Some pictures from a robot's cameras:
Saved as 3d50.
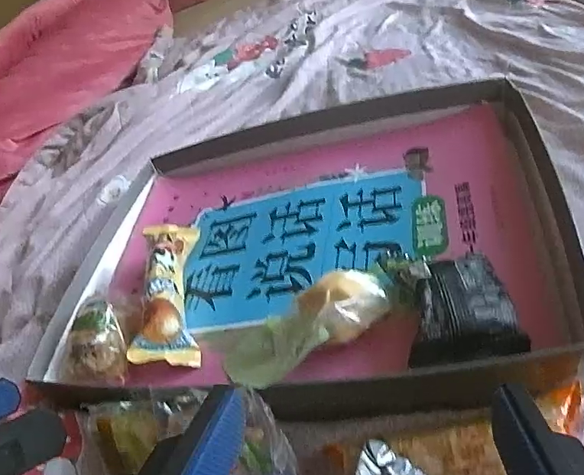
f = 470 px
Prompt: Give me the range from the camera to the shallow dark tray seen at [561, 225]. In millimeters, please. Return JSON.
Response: {"estimate_mm": 197}

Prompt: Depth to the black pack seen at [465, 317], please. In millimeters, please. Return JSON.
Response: {"estimate_mm": 176}

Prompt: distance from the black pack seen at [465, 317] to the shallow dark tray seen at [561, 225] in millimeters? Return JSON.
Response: {"estimate_mm": 73}

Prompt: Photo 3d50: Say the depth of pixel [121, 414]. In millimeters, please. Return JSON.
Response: {"estimate_mm": 196}

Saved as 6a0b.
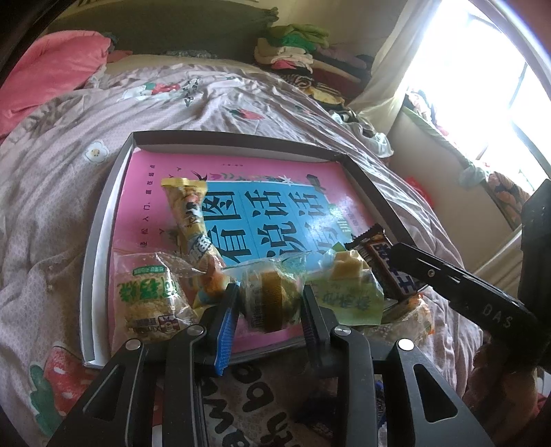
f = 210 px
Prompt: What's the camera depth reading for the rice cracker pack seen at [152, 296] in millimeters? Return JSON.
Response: {"estimate_mm": 93}

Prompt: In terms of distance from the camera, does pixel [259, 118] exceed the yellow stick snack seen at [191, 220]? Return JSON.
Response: {"estimate": true}

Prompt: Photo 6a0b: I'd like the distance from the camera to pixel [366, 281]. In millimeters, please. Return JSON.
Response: {"estimate_mm": 143}

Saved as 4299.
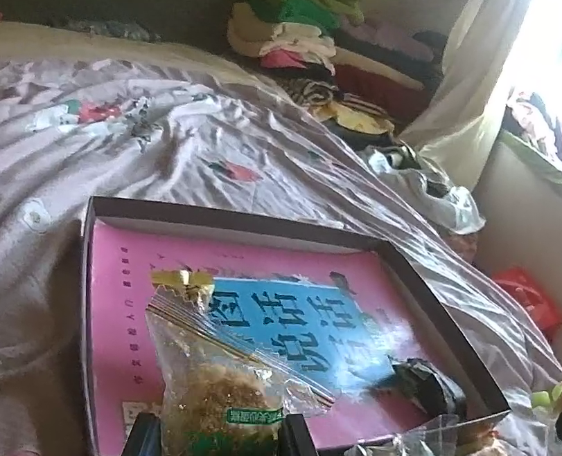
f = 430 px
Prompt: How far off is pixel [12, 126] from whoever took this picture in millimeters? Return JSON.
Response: {"estimate_mm": 417}

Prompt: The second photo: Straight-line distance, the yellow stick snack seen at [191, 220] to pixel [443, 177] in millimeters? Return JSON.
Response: {"estimate_mm": 1675}

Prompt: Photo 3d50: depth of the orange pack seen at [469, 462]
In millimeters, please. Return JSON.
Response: {"estimate_mm": 141}

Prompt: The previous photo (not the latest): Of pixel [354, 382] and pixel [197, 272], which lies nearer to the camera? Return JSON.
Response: {"estimate": "pixel [354, 382]"}

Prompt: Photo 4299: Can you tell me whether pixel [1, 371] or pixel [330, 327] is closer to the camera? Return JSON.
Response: {"estimate": "pixel [1, 371]"}

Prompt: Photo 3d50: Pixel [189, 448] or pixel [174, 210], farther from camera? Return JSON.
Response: {"estimate": "pixel [174, 210]"}

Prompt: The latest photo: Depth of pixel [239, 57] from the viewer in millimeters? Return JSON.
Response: {"estimate_mm": 1844}

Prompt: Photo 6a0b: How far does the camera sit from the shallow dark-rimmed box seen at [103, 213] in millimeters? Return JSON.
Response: {"estimate_mm": 122}

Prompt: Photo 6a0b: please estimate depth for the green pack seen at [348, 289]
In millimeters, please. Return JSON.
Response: {"estimate_mm": 146}

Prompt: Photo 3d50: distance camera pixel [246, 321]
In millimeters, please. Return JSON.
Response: {"estimate_mm": 254}

